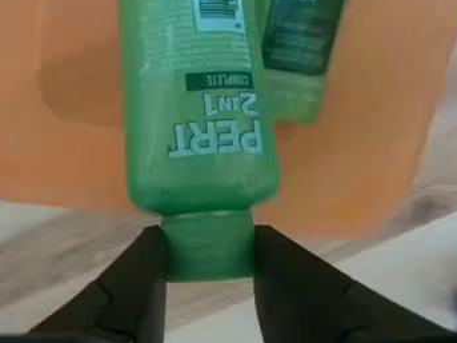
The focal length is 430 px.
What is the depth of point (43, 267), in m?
0.193
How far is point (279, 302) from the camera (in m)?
0.082
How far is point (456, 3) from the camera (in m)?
0.172
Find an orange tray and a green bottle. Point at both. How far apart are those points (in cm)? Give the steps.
Orange tray: at (31, 132), depth ≈ 17.9 cm
Green bottle: at (200, 152), depth ≈ 9.7 cm
Gap across the image ≈ 6.6 cm
Depth gap = 17.9 − 9.7 = 8.2 cm
Distance = √(gap across the image² + depth gap²) = √(6.6² + 8.2²) = 10.5 cm
